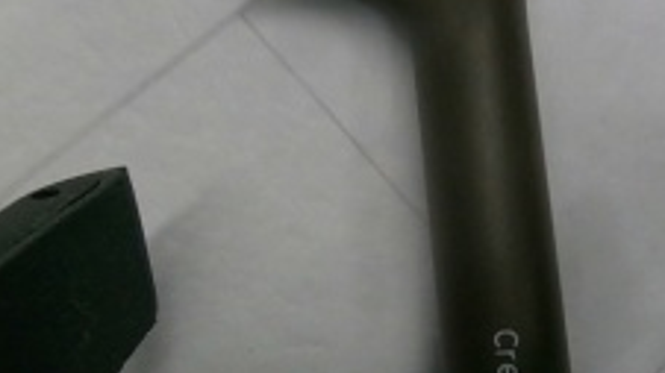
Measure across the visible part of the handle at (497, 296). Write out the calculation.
Actual size ≈ 1.8 cm
Edge pixels: (440, 302), (560, 290)
Size in the image = sqrt((560 - 440)^2 + (302 - 290)^2) = 121 px
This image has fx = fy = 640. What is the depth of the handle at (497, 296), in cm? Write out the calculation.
Depth = focal length * actual size / size in the image = 640 * 1.8 / 121 = 9.5 cm
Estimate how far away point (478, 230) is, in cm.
9.4
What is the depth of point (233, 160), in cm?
10.4
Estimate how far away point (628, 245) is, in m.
0.110
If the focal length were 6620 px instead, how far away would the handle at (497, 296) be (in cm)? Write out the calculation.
Depth = focal length * actual size / size in the image = 6620 * 1.8 / 121 = 98.5 cm
